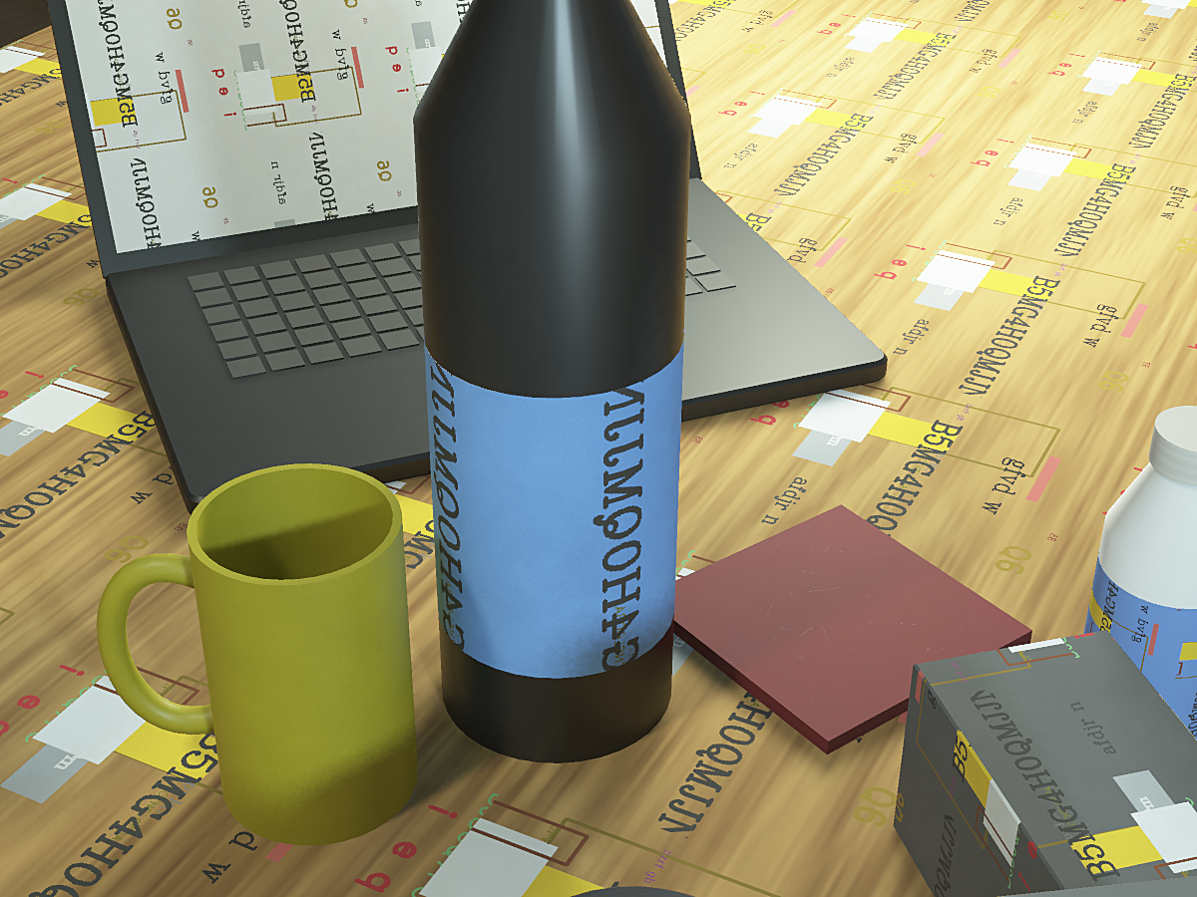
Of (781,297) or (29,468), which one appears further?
(781,297)

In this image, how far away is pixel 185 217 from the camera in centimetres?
98.8

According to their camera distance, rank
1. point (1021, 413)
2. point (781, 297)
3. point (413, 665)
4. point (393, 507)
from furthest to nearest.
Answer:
1. point (781, 297)
2. point (1021, 413)
3. point (413, 665)
4. point (393, 507)

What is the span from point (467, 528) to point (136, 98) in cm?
45.1

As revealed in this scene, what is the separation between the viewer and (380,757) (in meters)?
0.635

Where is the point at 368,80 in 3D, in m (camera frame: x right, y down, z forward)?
(-0.126, -0.202, 1.020)

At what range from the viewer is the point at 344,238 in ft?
3.318

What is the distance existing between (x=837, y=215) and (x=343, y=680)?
0.550m

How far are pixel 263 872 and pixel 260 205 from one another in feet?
1.525

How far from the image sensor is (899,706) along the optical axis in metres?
0.698

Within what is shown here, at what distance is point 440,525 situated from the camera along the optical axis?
2.139 ft

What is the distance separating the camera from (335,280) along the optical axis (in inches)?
38.11

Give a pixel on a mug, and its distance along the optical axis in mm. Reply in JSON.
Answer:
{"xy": [290, 650], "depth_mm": 596}

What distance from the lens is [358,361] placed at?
89.9 centimetres

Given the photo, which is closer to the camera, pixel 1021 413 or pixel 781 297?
pixel 1021 413

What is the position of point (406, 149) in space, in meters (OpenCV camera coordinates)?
(-0.106, -0.165, 1.026)

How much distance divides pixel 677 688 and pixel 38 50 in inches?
31.20

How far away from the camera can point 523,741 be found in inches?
26.54
